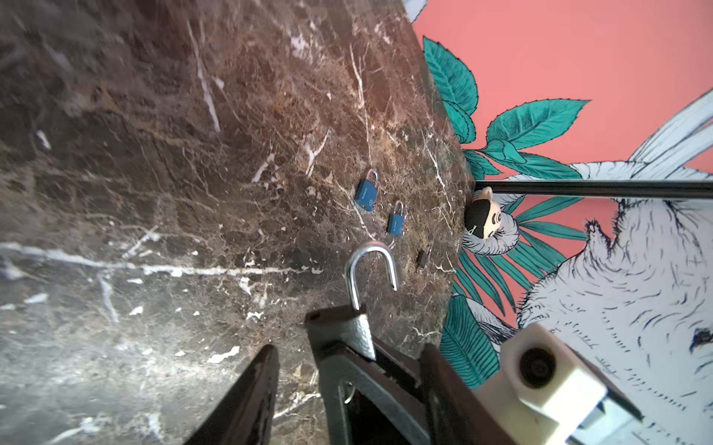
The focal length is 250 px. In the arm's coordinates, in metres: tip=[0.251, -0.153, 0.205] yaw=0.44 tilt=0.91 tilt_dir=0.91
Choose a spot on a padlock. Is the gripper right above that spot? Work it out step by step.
Padlock: pixel (342, 327)
Going straight down, the gripper lands at: (177, 261)
Offset right in the image ≈ 0.020 m
Offset up in the image ≈ -0.004 m
Image right, in the arm's axes = (cos(yaw), sin(yaw)) = (cos(0.44), sin(0.44)) = (0.905, 0.426)
Image up, in the arm's axes = (-sin(yaw), cos(yaw)) = (-0.426, 0.905)
Move = offset right × image right + offset up × image up = 0.020 × (0.905, 0.426) + (-0.004) × (-0.426, 0.905) = (0.020, 0.005) m
Goal = tip + move = (0.251, -0.153) + (0.020, 0.005) = (0.271, -0.148) m
Length of the move = √(0.020² + 0.005²) = 0.021 m
Lined up (within 0.02 m)? 0.021 ≥ 0.02, so no
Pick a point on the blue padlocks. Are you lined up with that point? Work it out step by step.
Blue padlocks: pixel (367, 195)
Going straight down, the gripper lands at: (177, 261)
Offset right in the image ≈ 0.248 m
Offset up in the image ≈ 0.049 m
Image right, in the arm's axes = (cos(yaw), sin(yaw)) = (cos(0.44), sin(0.44)) = (0.905, 0.426)
Image up, in the arm's axes = (-sin(yaw), cos(yaw)) = (-0.426, 0.905)
Move = offset right × image right + offset up × image up = 0.248 × (0.905, 0.426) + 0.049 × (-0.426, 0.905) = (0.204, 0.150) m
Goal = tip + move = (0.251, -0.153) + (0.204, 0.150) = (0.455, -0.003) m
Length of the move = √(0.204² + 0.150²) = 0.253 m
Lined up (within 0.02 m)? 0.253 ≥ 0.02, so no
